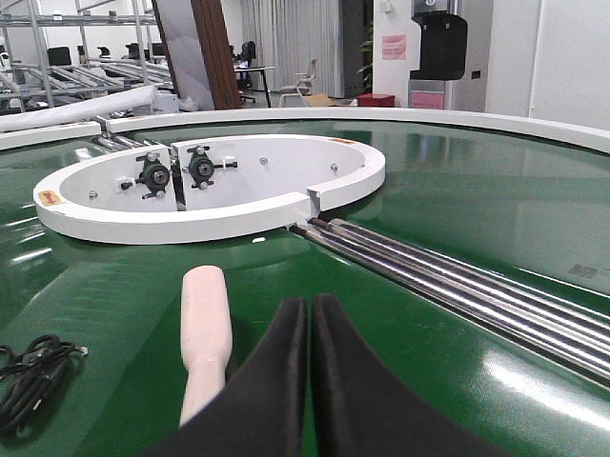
Is the surface at x=182, y=76 more distant from the camera than 940 millimeters? True or false?
true
Which of these two is further from the camera: the surface at x=198, y=103, the surface at x=277, y=317? Reply in plain English.
The surface at x=198, y=103, by depth.
From the camera, how far is the surface at x=335, y=157, in millimetres? Reply in plain English.
The depth is 1071 millimeters.
